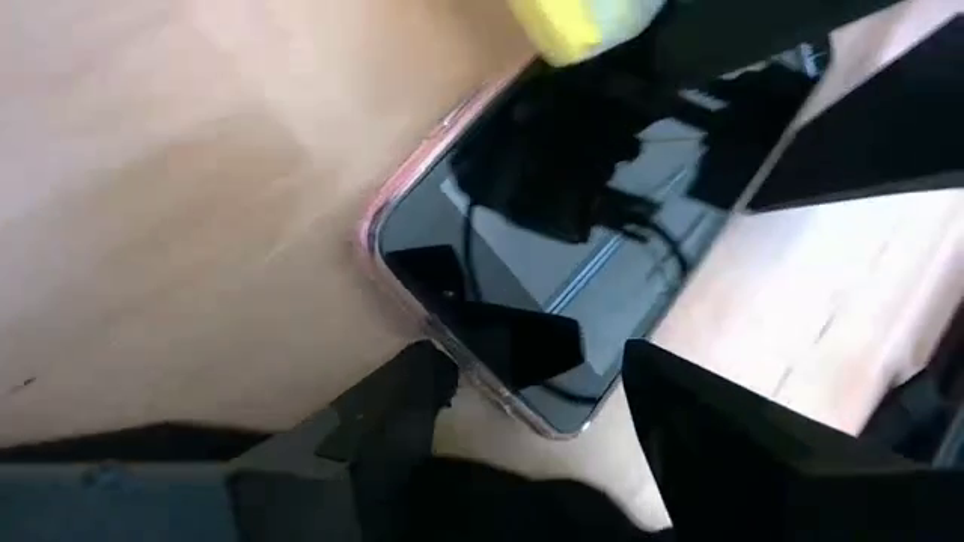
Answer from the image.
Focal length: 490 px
The lateral move that lines the hand up with the phone at 580,241 is 12 millimetres right.
In the wrist view, the vertical jog that puts the tool tip in line with the phone at 580,241 is 23 millimetres up.
Counting only the direction the gripper points, the phone at 580,241 is ahead of the jaw tips by 12 millimetres.
